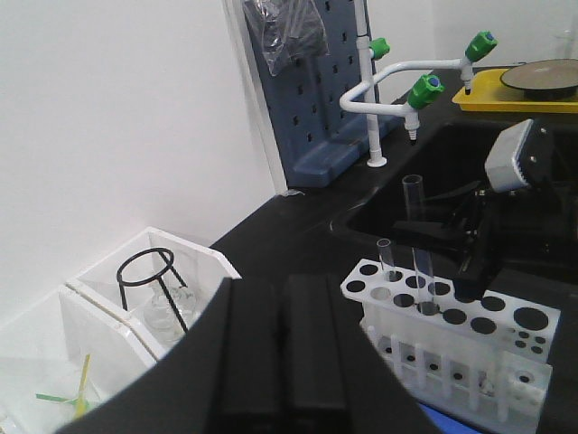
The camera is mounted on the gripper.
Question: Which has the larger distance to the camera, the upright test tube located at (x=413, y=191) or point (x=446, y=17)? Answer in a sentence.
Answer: I think point (x=446, y=17).

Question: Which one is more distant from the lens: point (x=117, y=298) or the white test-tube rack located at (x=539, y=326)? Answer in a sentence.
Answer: That's point (x=117, y=298).

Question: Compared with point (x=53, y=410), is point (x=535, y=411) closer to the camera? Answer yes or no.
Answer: yes

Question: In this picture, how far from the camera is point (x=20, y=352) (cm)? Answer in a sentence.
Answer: Its depth is about 62.5 cm.

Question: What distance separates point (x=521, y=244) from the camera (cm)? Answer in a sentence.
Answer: I'd say 37.9 cm.

